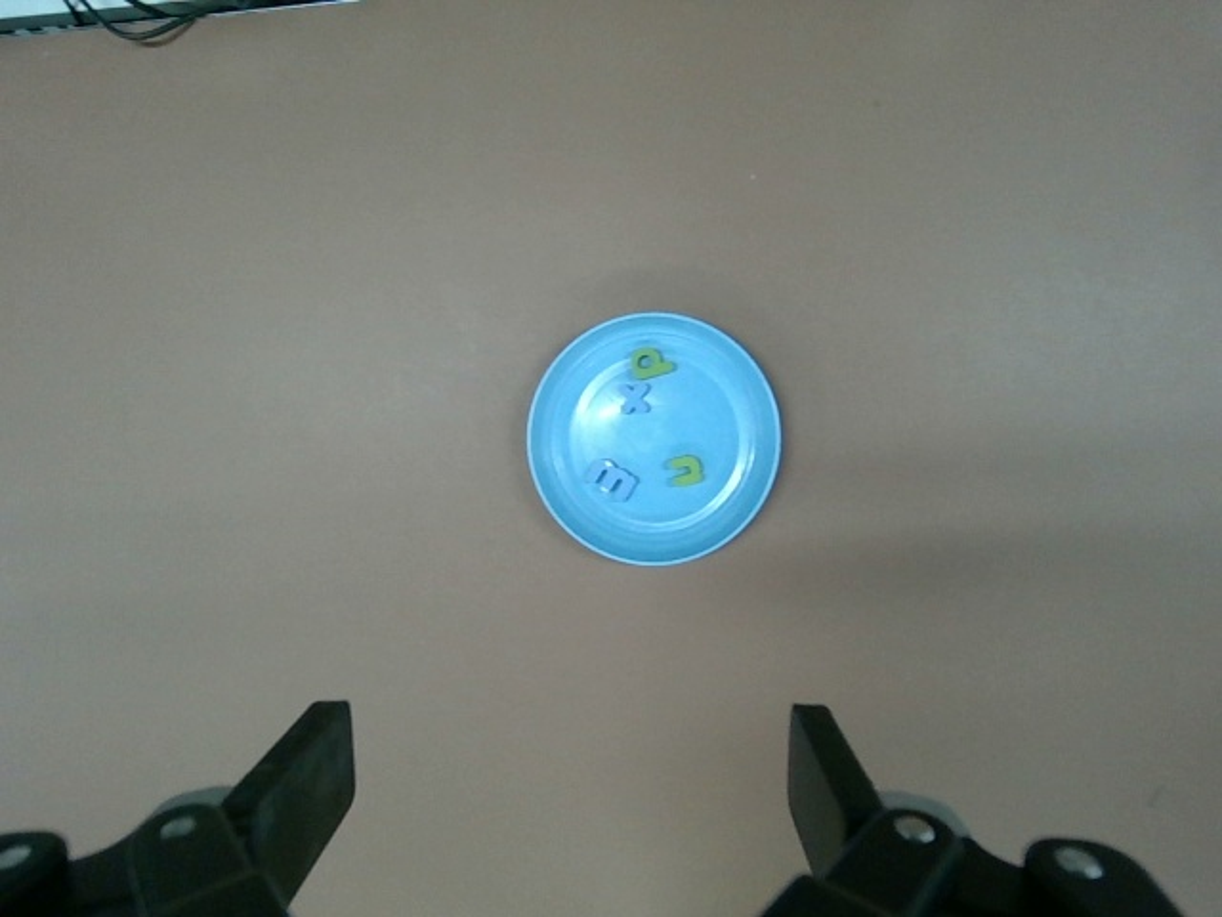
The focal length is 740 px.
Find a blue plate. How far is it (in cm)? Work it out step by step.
Pixel: (655, 419)
Edge pixels: (527, 439), (779, 439)
Size in the image = 779 - 527 = 252 px
Actual size: about 20.0 cm
Depth = focal length * actual size / size in the image = 740 * 20.0 / 252 = 58.7 cm
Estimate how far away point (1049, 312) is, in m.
0.580
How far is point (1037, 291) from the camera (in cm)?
57.9
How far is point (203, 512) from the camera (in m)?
0.646
